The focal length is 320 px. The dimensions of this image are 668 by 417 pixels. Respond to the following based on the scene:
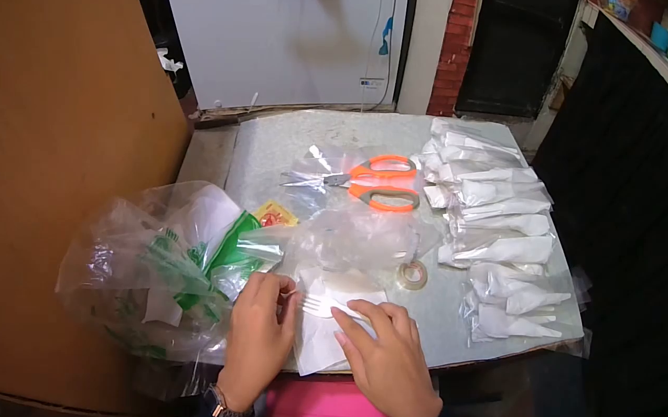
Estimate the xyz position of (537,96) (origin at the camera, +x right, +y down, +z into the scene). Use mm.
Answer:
(897, -462, 1124)

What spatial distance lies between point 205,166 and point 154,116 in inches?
4.73

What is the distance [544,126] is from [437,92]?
1.927ft

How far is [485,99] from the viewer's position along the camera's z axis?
3.821 feet

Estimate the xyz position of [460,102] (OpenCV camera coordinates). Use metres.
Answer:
(0.521, -0.414, 1.177)

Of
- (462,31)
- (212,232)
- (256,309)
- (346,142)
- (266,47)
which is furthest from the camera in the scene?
(266,47)

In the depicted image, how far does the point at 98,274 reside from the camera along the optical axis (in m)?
0.20

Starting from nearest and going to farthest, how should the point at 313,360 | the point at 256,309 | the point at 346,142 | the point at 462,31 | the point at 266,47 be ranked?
the point at 256,309 < the point at 313,360 < the point at 346,142 < the point at 462,31 < the point at 266,47

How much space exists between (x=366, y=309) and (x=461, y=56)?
3.227 feet

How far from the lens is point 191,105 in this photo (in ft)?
4.55

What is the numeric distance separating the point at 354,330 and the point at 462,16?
3.242 ft

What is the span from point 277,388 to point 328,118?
0.46 meters

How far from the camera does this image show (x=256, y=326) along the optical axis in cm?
27.9

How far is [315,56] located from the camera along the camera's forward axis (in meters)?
1.24

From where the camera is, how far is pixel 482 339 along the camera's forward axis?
34.5 centimetres

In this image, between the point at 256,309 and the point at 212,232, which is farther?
the point at 212,232

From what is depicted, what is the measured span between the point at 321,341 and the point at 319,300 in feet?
0.17

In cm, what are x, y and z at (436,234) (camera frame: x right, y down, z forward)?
(14.3, 3.5, 43.1)

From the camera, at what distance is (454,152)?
0.45m

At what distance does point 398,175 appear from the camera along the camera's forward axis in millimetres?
484

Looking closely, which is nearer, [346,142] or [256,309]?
[256,309]

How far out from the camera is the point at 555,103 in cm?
108.0

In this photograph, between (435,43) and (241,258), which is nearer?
(241,258)
